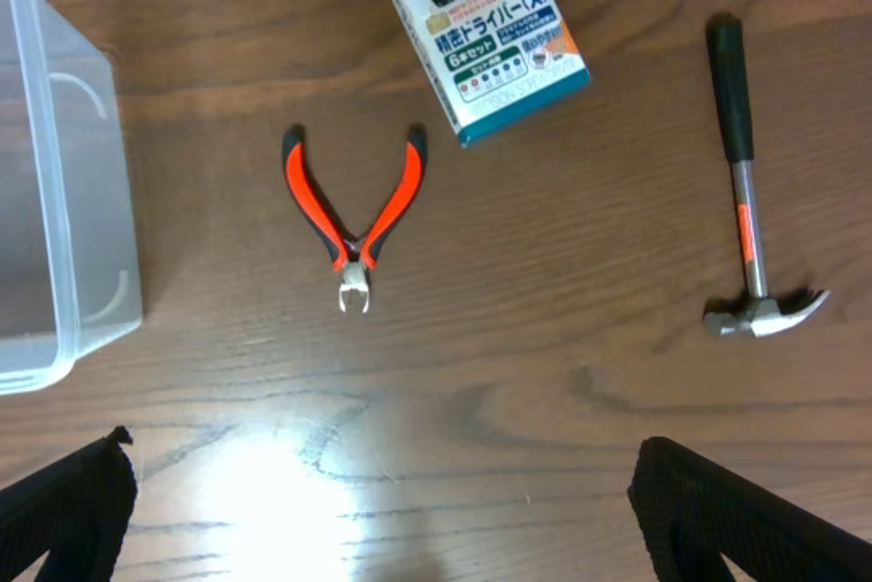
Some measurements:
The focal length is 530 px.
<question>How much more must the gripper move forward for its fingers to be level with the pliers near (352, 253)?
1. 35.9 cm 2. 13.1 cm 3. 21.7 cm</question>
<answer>3.</answer>
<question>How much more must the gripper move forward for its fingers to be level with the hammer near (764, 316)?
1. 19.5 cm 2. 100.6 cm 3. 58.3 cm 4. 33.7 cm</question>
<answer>1.</answer>
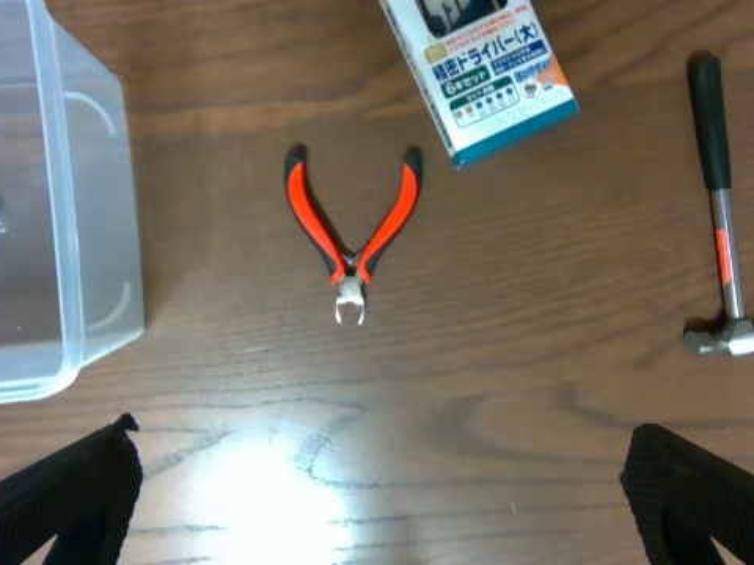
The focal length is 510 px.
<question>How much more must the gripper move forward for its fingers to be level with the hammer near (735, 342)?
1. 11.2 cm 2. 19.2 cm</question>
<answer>2.</answer>
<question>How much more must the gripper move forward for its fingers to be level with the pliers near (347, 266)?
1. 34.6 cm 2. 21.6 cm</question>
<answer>2.</answer>
